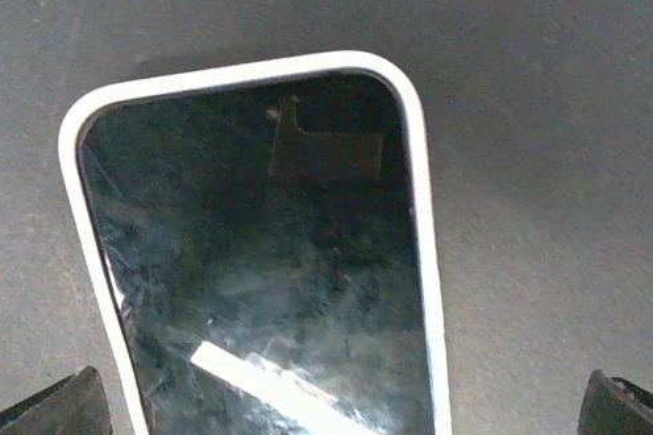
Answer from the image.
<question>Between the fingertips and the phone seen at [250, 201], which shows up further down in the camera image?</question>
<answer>the fingertips</answer>
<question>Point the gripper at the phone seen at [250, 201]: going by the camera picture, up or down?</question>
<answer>up</answer>
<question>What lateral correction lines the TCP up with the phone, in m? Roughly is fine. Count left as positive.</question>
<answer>0.02</answer>
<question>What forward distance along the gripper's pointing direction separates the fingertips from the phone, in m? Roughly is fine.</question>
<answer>0.04</answer>
